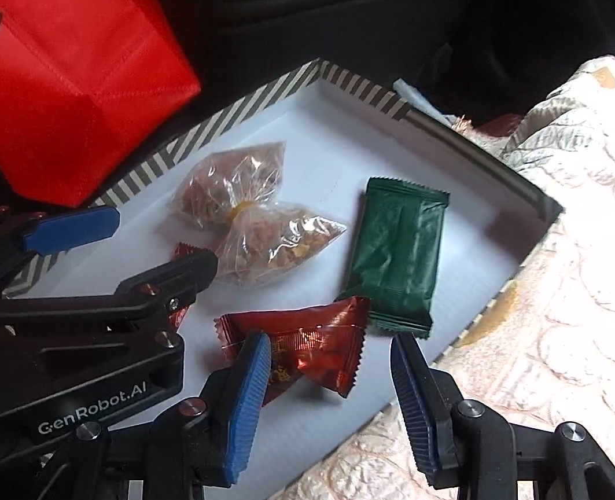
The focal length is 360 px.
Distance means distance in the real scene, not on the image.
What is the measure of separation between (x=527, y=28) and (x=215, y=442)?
0.727 meters

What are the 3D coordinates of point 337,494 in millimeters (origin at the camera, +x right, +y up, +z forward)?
(12, -112, 135)

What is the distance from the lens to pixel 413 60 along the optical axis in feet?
1.352

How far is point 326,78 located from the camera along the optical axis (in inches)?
10.66

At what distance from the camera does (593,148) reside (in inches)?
8.29

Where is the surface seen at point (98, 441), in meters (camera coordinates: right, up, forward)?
(-0.050, -0.044, 0.064)

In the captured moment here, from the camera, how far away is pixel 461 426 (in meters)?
0.070

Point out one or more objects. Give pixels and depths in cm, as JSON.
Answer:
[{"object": "peach quilted blanket", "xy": [565, 284], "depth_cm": 16.4}]

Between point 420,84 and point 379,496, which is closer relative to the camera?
point 379,496

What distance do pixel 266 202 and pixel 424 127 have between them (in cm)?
11.6

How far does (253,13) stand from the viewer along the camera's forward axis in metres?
0.232

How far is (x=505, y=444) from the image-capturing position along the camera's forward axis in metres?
0.059

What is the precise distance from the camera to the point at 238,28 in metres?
0.241

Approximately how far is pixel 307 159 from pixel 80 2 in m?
0.198

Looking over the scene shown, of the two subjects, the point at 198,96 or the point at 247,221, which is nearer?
the point at 247,221

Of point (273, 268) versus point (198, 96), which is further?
point (198, 96)

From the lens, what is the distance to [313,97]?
0.926 feet

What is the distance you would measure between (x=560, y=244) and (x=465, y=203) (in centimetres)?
6.8
